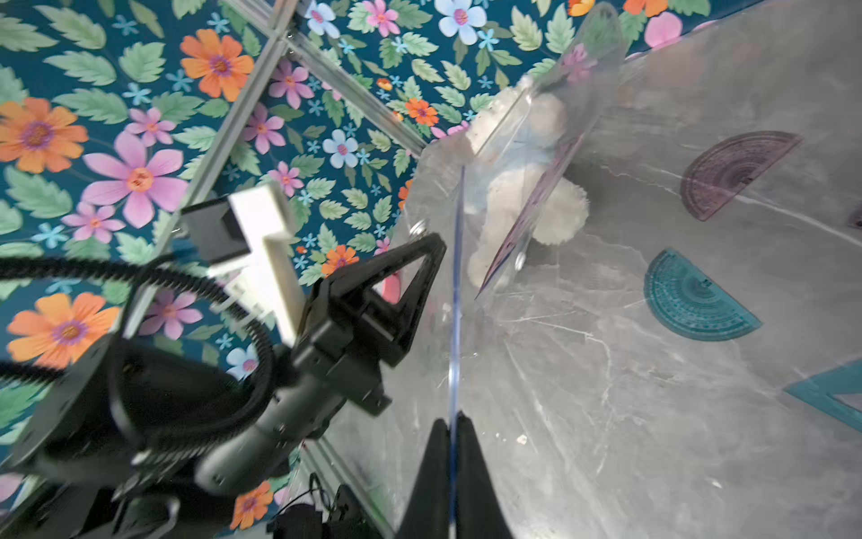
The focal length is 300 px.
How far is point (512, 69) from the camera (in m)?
0.555
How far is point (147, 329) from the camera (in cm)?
55.2
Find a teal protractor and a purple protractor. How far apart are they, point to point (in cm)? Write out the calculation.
Teal protractor: at (695, 302), depth ≈ 29.0 cm
Purple protractor: at (732, 173), depth ≈ 30.5 cm
Gap across the image ≈ 13.1 cm
Depth gap = 30.5 - 29.0 = 1.5 cm
Distance = √(gap across the image² + depth gap²) = √(13.1² + 1.5²) = 13.2 cm
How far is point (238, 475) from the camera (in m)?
0.184
